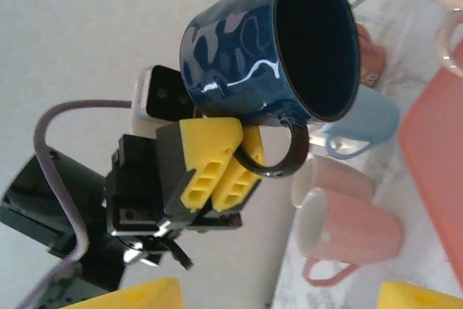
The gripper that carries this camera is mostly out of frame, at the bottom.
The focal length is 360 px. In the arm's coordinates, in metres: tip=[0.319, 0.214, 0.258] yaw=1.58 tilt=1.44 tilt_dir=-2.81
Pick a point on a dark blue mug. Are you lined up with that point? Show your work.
Dark blue mug: pixel (270, 43)
Where the gripper would land, going straight down: right of the image
Gap right in the image ~ 0.008 m (measured parallel to the ground, though from here the point appears left of the landing spot)
Gap up in the image ~ 0.119 m
Image right, in the arm's axes = (cos(yaw), sin(yaw)) = (cos(1.58), sin(1.58)) = (-0.009, 1.000)
Image up, in the arm's axes = (-sin(yaw), cos(yaw)) = (-1.000, -0.009)
Move = gap right * image right + gap up * image up = 0.008 * (-0.009, 1.000) + 0.119 * (-1.000, -0.009) = (-0.119, 0.007) m
Goal = tip + move = (0.319, 0.214) + (-0.119, 0.007) = (0.200, 0.221) m
Length of the move = sqrt((-0.119)**2 + 0.007**2) = 0.119 m
Lined up (within 0.02 m)? 0.119 >= 0.02, so no
